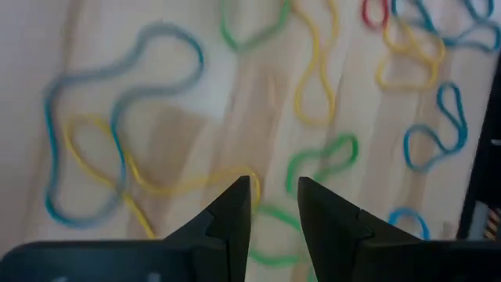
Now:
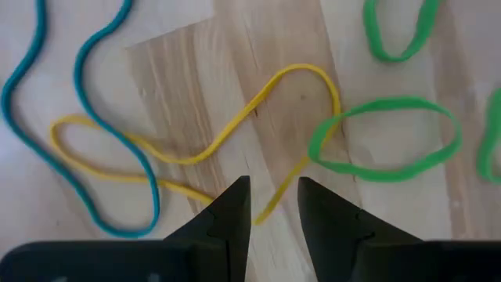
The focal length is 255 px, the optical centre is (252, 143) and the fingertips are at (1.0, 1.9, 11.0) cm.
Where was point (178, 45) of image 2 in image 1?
[190, 123]
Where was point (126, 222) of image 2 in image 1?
[70, 211]
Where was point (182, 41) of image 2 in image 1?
[193, 123]
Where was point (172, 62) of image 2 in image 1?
[182, 128]
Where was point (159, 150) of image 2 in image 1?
[138, 170]
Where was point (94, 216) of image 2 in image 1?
[48, 193]
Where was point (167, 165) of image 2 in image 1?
[135, 184]
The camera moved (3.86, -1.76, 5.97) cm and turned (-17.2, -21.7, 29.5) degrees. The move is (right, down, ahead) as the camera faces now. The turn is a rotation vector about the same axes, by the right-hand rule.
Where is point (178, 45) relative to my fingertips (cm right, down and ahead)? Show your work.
Match in image 1: (190, 123)
Lens distortion: small
With the camera's turn undone = (190, 123) rotated by (17.2, 21.7, -29.5) degrees = (262, 56)
Parallax in x = 262 - 178 = 84 px
Pixels from centre = 262 - 252 = 10 px
Depth = (focal length * move right - pixels from centre * move ahead) / parallax = (255 * 3.86 - 10 * 5.97) / 84 = (984.3 - 59.7) / 84 = 924.6 / 84 = 11.0 cm
Right of the camera = (x - centre x) * depth / focal length = (178 - 252) * 11.0 / 255 = -3.2 cm
Down from the camera = (y - centre y) * depth / focal length = (45 - 143) * 11.0 / 255 = -4.2 cm
Offset = (right, down, depth) - fingertips = (-3.2, -4.2, 11.0) - (1.0, 1.9, 11.0) = (-4.2, -6.1, 0.0) cm
Would the fingertips close on that exact spot? no
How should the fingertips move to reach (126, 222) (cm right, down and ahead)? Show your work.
Match in image 1: (70, 211)
Lens distortion: small
With the camera's turn undone = (70, 211) rotated by (17.2, 21.7, -29.5) degrees = (219, 174)
Parallax in x = 219 - 126 = 93 px
Pixels from centre = 219 - 252 = -33 px
Depth = (focal length * move right - pixels from centre * move ahead) / parallax = (255 * 3.86 - (-33) * 5.97) / 93 = (984.3 - (-197.01)) / 93 = 1181.31 / 93 = 12.7 cm
Right of the camera = (x - centre x) * depth / focal length = (126 - 252) * 12.7 / 255 = -6.3 cm
Down from the camera = (y - centre y) * depth / focal length = (222 - 143) * 12.7 / 255 = 3.9 cm
Offset = (right, down, depth) - fingertips = (-6.3, 3.9, 12.7) - (1.0, 1.9, 11.0) = (-7.3, 2.0, 1.7) cm
Would the fingertips close on that exact spot? no
